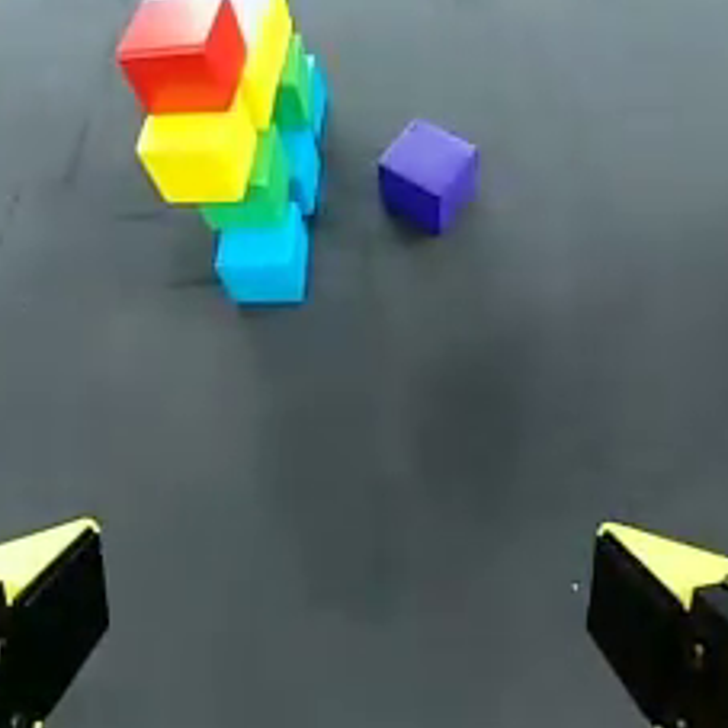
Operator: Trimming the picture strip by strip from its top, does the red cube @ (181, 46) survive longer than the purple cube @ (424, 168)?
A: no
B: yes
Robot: A: no
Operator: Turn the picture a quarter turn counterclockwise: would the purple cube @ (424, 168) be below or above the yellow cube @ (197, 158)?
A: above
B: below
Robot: A: above
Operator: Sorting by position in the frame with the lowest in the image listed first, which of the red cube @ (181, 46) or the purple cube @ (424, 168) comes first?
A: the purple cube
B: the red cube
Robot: A: the purple cube
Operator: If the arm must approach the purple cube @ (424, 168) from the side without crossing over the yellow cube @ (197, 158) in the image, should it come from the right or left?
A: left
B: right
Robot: B: right
